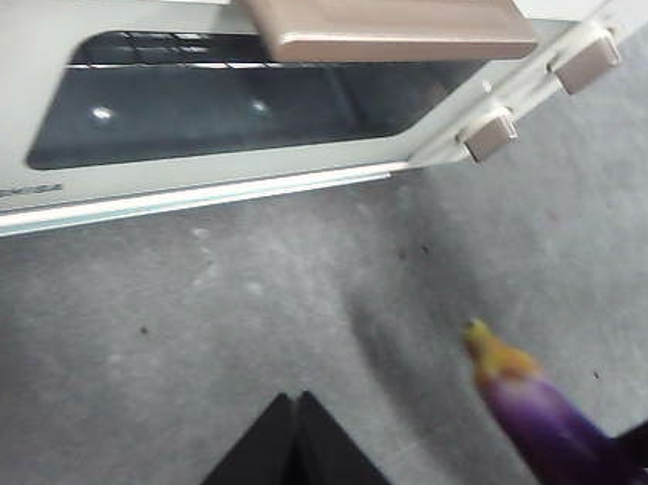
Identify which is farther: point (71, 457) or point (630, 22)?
point (630, 22)

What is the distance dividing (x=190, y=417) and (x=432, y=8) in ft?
0.713

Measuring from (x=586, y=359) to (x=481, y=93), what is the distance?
0.767 ft

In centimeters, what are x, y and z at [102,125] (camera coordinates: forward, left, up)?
(36.4, 11.6, 6.1)

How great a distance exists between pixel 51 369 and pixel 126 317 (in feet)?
0.147

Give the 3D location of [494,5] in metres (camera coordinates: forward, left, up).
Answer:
(0.280, -0.067, 0.093)

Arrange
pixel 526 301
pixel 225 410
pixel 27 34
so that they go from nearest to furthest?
pixel 27 34 → pixel 225 410 → pixel 526 301

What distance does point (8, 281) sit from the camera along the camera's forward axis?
0.322 m

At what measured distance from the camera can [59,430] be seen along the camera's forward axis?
0.306m

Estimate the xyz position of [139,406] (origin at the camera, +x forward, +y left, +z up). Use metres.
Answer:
(0.330, 0.087, -0.078)

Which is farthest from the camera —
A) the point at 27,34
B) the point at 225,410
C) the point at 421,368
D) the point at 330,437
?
the point at 421,368

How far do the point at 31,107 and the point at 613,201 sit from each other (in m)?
0.553

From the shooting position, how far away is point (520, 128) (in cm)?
62.5

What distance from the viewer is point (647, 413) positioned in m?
0.539

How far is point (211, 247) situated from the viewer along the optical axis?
1.287 feet

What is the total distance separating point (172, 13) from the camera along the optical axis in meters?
0.219

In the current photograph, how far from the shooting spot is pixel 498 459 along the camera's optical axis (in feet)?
1.449

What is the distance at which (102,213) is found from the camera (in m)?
0.339

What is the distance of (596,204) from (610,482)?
394 mm

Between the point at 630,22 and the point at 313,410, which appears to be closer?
the point at 313,410

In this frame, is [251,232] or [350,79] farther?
[350,79]

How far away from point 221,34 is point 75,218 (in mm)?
134

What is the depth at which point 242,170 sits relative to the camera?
0.370 m
